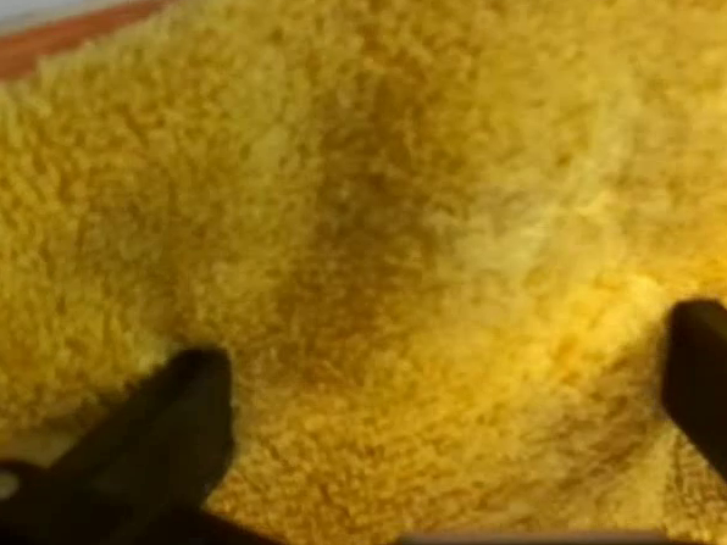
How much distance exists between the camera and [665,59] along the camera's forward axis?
0.432 feet

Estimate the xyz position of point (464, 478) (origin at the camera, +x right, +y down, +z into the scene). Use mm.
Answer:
(17, 35, 157)

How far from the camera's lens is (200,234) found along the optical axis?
0.421 feet

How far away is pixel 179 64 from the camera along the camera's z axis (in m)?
0.11

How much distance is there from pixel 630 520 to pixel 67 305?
0.11 meters

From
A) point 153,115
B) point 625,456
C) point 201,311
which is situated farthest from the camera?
point 625,456

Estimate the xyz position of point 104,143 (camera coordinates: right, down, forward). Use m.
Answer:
(-0.035, -0.017, 0.116)

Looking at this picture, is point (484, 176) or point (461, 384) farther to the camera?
point (461, 384)

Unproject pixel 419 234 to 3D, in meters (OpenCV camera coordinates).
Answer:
(0.008, -0.006, 0.133)

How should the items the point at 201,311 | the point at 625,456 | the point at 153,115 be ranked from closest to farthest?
1. the point at 153,115
2. the point at 201,311
3. the point at 625,456

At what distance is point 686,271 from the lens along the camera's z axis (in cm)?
15.3

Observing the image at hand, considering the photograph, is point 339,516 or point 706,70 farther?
point 339,516

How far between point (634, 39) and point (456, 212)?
3.5 cm

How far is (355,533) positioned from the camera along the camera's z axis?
0.517 ft

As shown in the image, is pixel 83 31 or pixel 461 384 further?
pixel 461 384

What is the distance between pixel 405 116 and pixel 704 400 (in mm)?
71

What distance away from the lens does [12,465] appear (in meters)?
0.11

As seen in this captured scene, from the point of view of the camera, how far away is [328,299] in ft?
0.46

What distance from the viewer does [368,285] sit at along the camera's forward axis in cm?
13.8

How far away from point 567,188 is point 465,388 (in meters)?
0.04

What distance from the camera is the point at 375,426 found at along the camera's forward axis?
14.9cm

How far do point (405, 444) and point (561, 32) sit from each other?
0.230 feet

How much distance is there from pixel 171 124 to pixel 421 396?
0.200 feet
